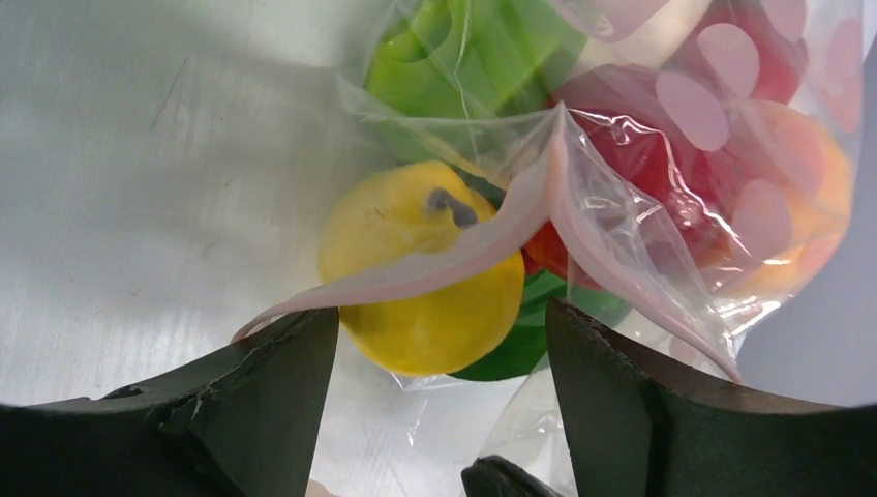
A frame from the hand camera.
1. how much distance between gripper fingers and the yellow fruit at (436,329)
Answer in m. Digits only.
0.018
